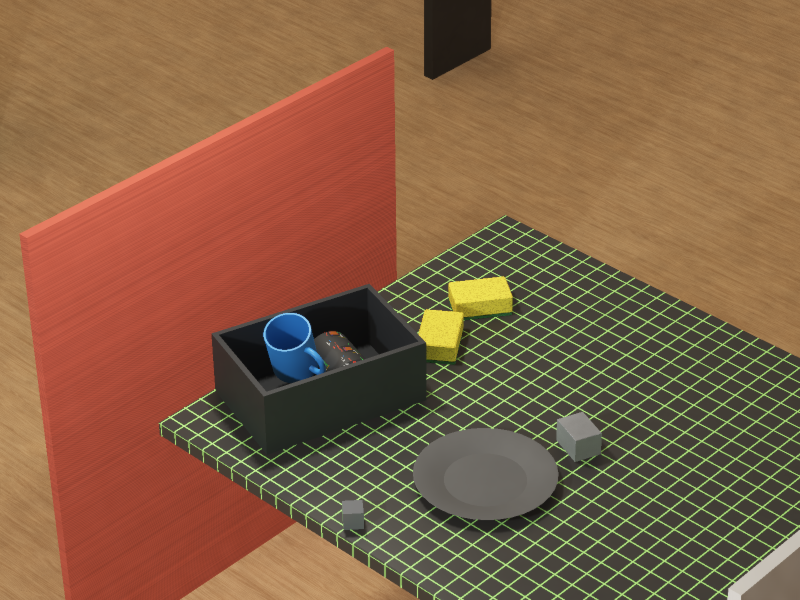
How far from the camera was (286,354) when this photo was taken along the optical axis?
370.4 centimetres

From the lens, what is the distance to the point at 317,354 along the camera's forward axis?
3704mm

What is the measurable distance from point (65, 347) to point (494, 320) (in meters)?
0.759

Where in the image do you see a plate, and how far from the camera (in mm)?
(485, 474), 3640 mm

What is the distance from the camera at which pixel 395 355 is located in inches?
146.56

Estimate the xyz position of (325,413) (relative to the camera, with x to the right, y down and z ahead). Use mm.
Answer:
(-123, 187, 3711)

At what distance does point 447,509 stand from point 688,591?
403 mm

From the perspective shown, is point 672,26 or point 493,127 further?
point 672,26

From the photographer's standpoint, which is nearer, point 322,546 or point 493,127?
point 322,546

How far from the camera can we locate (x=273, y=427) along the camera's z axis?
3670 millimetres

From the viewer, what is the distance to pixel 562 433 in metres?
3.687

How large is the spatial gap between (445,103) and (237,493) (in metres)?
1.922

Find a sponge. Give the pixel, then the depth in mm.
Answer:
[442,335], 3898 mm

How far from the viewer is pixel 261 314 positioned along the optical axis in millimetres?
4345

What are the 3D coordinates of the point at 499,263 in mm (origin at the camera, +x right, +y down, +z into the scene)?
(183, -67, 4150)

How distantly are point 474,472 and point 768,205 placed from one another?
7.446 ft

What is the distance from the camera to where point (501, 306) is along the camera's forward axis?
13.116ft

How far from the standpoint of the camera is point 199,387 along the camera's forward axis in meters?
4.293

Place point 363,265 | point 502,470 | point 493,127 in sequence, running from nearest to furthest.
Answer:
point 502,470, point 363,265, point 493,127
